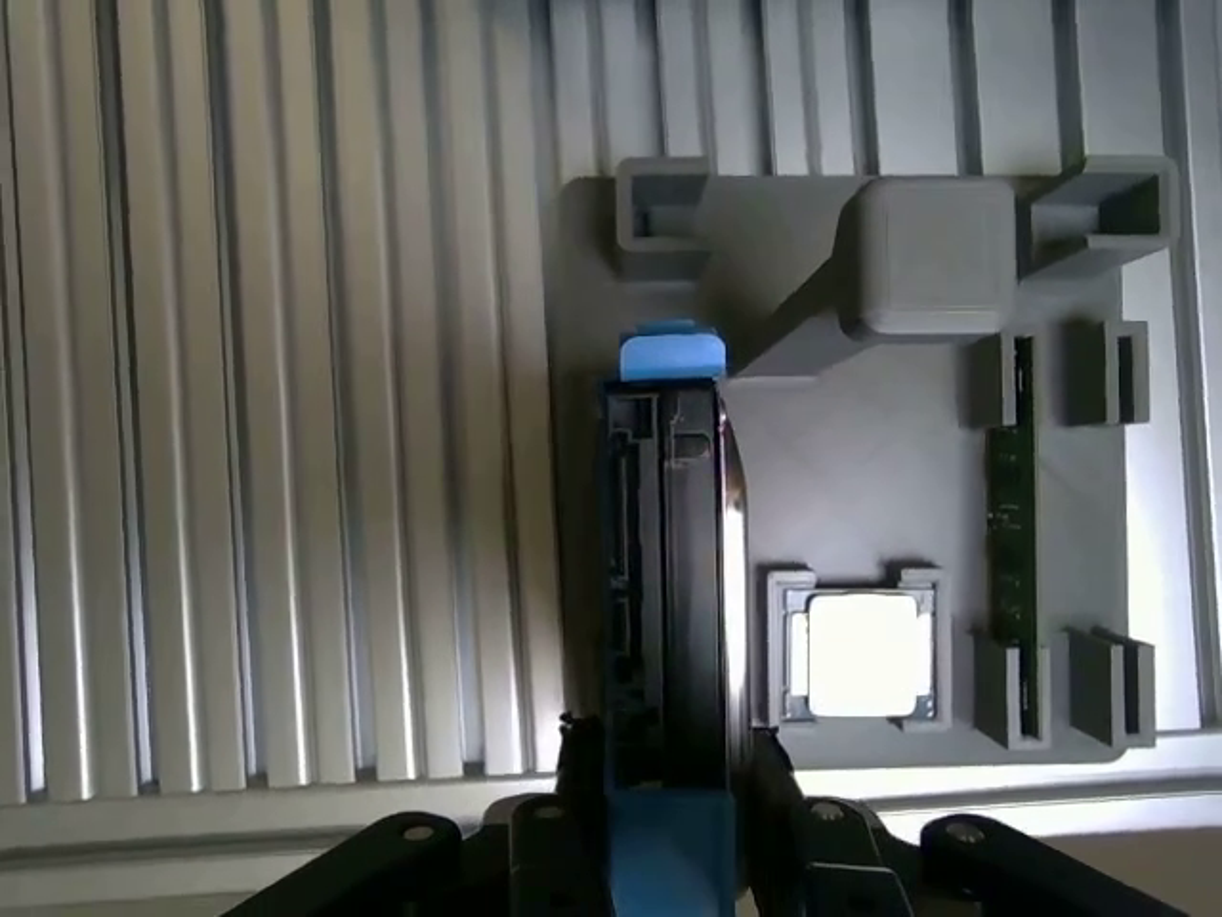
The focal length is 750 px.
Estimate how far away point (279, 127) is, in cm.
27.4
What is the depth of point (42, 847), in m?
0.276
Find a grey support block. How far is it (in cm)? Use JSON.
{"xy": [1110, 663], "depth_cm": 24.9}
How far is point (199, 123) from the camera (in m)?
0.274
